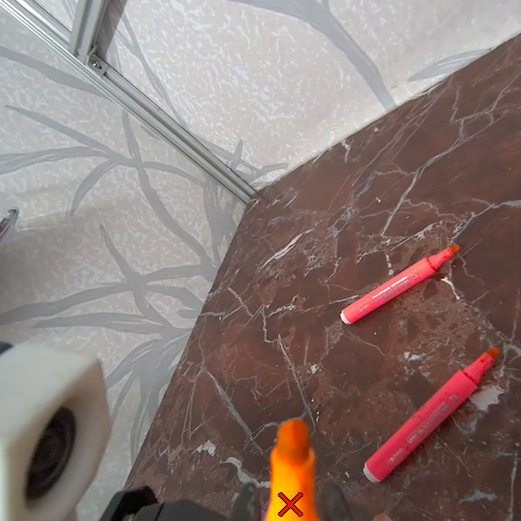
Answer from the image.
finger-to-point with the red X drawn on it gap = 1in.
